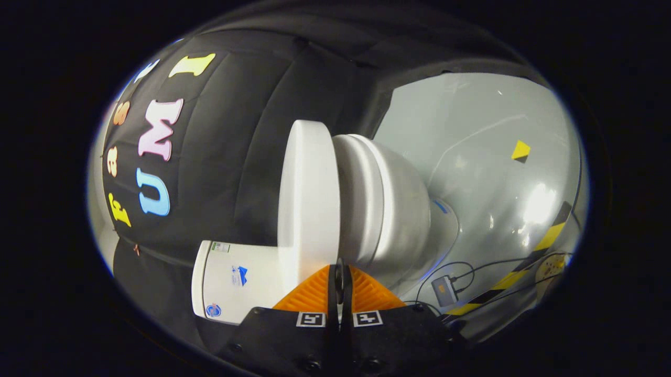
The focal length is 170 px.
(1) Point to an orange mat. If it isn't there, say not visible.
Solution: not visible
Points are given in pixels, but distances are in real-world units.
(2) Checking: how far is point (475, 253) from point (433, 99)?
Solution: roughly 630 millimeters
(3) Locate the tank and estimate the distance from the camera (millimetres). If it isn't there, say not visible.
Solution: (230, 283), 358 millimeters
(4) Point to the black cloth wall, then give the depth in millimetres. If it isn't there, say not visible.
Solution: (225, 136), 613 millimeters
